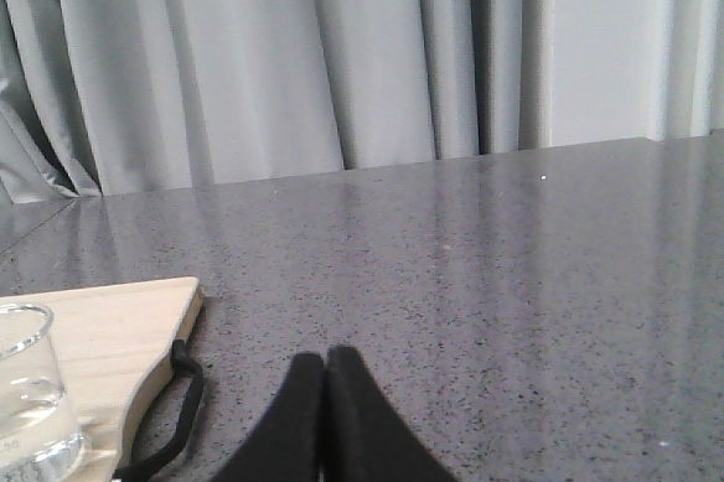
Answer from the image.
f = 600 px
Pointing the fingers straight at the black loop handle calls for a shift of 78 mm left and 105 mm down.
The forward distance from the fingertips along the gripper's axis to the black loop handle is 93 mm.
